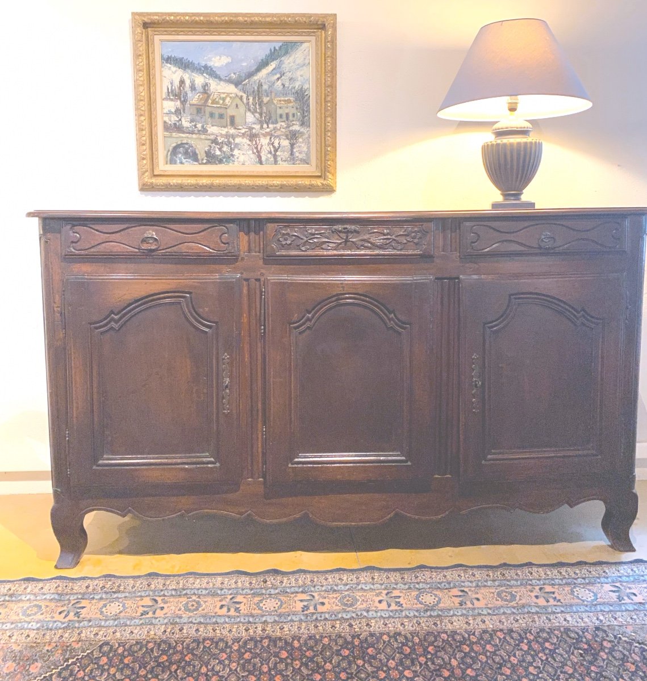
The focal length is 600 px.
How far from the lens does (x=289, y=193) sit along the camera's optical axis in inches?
82.0

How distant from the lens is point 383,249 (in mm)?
1572

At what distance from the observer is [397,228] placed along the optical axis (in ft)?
5.15

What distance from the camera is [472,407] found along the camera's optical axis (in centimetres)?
162

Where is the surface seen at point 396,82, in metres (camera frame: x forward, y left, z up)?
(2.06, -0.25, 0.89)

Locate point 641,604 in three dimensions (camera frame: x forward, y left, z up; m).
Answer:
(1.46, -0.77, -0.64)

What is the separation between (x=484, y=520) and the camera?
1948 mm

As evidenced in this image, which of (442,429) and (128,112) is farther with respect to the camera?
(128,112)

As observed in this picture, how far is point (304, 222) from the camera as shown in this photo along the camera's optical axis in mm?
1560

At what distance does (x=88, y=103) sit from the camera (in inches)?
79.3

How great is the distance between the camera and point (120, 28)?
1.98m

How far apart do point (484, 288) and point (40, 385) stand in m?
1.60

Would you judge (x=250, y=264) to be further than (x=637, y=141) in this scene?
No

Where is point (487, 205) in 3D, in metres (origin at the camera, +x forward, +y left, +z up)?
(2.15, -0.59, 0.49)

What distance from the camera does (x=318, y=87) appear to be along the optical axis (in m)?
2.03

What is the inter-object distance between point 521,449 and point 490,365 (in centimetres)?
26

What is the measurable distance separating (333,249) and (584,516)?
48.4 inches

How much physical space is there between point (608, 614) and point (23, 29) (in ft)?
7.98

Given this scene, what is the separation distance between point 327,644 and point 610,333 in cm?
108

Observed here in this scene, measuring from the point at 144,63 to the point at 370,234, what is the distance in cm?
104

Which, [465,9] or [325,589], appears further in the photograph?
[465,9]
